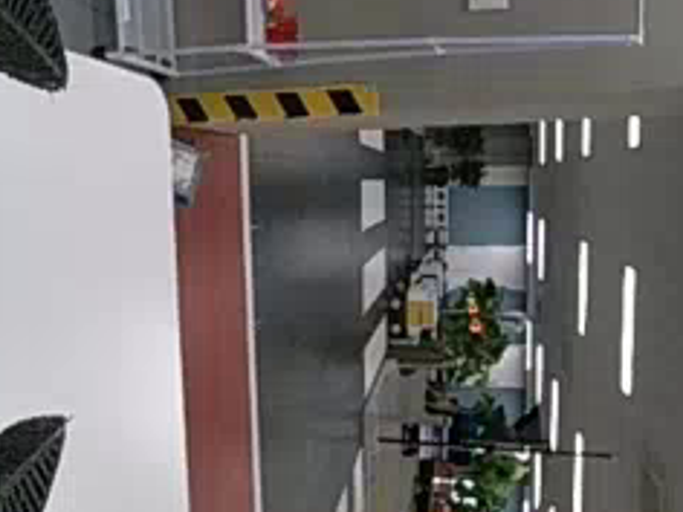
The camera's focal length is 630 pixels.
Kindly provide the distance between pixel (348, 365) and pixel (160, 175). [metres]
5.692 m
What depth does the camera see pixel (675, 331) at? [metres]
4.990 m
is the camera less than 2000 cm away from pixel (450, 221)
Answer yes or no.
Yes
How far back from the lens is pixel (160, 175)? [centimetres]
60.4 cm
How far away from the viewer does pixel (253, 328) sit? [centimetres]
334.1 cm
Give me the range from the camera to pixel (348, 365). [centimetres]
617.2 cm
